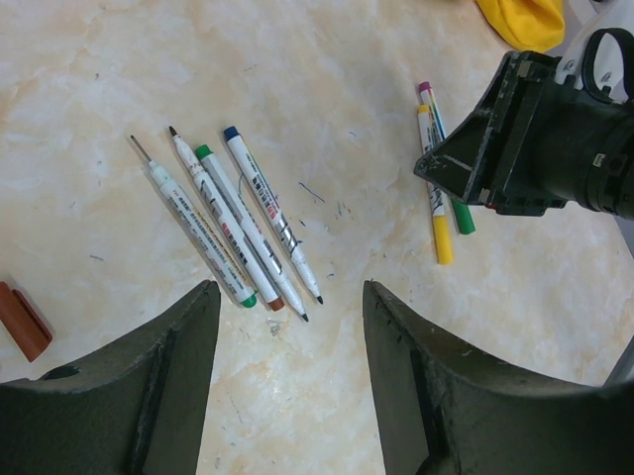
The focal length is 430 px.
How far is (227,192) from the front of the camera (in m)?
0.271

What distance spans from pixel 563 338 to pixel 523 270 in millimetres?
85

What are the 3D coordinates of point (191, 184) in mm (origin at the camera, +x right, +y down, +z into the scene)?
(-80, -34, 269)

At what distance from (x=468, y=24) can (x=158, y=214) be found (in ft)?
1.254

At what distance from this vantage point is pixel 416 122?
387 mm

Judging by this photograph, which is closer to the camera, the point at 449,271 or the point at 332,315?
the point at 332,315

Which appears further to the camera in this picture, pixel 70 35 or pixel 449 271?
pixel 449 271

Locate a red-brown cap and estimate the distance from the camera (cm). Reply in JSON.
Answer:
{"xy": [17, 320], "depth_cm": 20.2}

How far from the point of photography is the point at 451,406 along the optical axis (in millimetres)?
67

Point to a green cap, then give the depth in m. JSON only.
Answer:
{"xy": [463, 218], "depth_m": 0.386}

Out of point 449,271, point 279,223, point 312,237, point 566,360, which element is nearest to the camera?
point 279,223

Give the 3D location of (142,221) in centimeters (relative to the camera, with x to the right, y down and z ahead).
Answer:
(-10.5, -1.0, 25.0)

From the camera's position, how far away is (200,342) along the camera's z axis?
116 millimetres

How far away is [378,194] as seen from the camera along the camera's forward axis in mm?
350

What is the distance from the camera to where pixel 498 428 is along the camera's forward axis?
0.170ft

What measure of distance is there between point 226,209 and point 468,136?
0.186 meters

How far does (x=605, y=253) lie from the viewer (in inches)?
20.27

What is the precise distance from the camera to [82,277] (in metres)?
0.228

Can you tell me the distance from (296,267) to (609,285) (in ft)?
1.341
